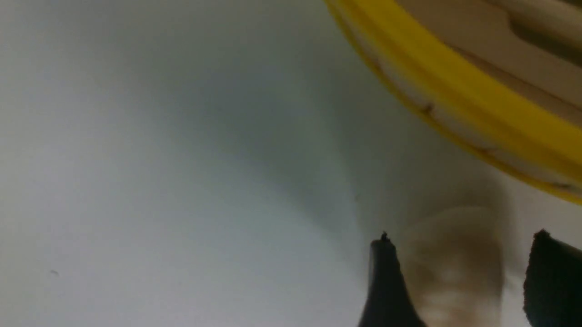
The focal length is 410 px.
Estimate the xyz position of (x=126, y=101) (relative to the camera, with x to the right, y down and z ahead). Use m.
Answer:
(-0.068, -0.028, 0.163)

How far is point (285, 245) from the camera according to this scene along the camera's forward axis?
15.1cm

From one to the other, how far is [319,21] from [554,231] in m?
0.103

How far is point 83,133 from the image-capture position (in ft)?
0.553

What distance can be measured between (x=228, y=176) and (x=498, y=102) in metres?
0.101

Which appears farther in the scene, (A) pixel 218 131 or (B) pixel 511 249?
(A) pixel 218 131

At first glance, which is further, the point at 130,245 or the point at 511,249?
the point at 130,245

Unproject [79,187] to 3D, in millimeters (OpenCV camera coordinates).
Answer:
(-91, 7, 171)

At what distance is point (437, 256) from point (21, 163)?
172 millimetres

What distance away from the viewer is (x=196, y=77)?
156 mm

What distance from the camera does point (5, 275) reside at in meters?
0.185

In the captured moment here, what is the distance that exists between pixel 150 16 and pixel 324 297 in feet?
0.410

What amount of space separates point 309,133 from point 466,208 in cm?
5.8

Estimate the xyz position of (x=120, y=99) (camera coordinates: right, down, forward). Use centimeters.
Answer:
(-7.1, -2.9, 16.4)

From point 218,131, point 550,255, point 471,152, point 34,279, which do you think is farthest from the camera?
point 34,279

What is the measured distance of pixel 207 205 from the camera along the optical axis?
157 mm

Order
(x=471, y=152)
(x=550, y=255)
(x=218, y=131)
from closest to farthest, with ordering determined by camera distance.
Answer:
(x=550, y=255) → (x=471, y=152) → (x=218, y=131)

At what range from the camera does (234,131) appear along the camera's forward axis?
15.3 centimetres

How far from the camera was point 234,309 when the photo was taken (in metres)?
0.157

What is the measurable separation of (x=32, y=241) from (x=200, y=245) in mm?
81

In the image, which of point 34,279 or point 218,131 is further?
point 34,279

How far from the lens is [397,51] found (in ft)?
0.270

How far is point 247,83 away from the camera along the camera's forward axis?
151mm
